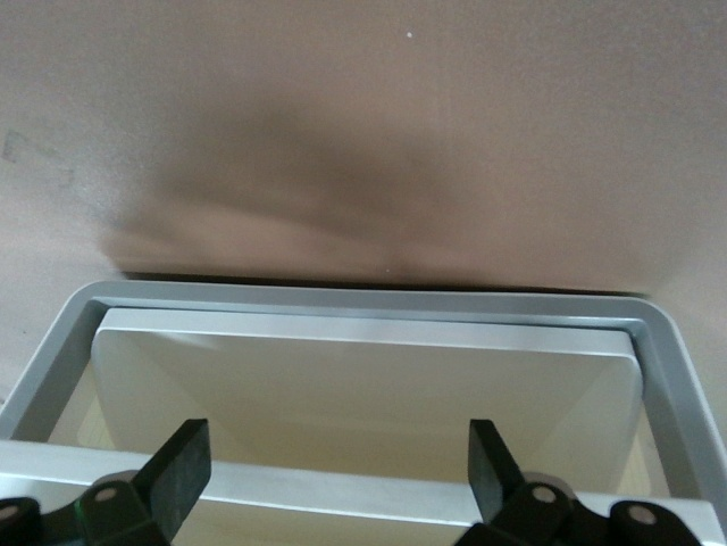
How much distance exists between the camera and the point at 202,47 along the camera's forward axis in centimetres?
12.7

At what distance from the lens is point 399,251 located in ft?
0.632

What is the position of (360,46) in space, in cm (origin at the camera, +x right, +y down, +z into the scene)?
(-0.2, -6.4, 12.1)

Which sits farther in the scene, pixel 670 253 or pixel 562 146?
pixel 670 253

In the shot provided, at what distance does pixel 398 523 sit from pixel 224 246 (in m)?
0.137

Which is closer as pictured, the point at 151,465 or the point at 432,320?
the point at 151,465

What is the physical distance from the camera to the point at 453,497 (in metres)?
0.148

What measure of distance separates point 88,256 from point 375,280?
148 millimetres

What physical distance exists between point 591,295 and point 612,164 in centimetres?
7.8

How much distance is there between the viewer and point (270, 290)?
0.219 meters

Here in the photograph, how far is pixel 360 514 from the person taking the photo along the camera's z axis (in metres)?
0.147

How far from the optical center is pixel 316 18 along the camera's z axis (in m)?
0.117

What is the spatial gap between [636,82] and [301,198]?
0.377 ft

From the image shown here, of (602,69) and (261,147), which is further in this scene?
(261,147)

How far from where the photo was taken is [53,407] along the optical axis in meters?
0.195

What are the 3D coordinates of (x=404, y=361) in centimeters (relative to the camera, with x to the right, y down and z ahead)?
(1.9, 4.1, 21.6)

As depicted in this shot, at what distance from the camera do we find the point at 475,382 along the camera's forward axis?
227 millimetres

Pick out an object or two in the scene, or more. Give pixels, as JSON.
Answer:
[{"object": "drawer", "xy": [364, 375]}]
